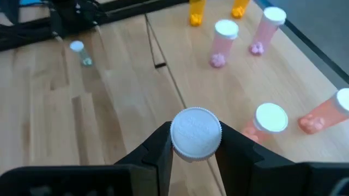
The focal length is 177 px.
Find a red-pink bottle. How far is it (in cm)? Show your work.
Location: (196, 134)
Endpoints: (193, 107), (199, 161)
Size in pixels = sqrt((199 - 193)**2 + (161 - 107)**2) = 54 px
Physical size ~ 2.7 cm
Depth = focal length * physical size / size in pixels = 177 * 2.7 / 54 = 8.9 cm
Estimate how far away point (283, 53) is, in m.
0.260
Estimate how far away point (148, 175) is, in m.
0.050
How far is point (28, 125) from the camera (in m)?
0.364
